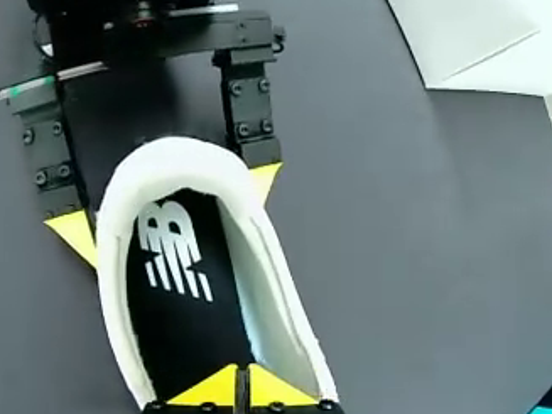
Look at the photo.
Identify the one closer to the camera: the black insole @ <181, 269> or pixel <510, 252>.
The black insole @ <181, 269>.
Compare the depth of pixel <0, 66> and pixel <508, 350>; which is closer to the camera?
Pixel <0, 66>.
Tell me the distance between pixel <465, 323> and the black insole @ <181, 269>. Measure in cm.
26.0 centimetres.
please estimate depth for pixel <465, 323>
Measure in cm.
28.1 centimetres.
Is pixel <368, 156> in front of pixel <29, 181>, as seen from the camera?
No.
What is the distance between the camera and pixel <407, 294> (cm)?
25.9 centimetres.
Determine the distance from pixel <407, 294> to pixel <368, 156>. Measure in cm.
11.1 centimetres.
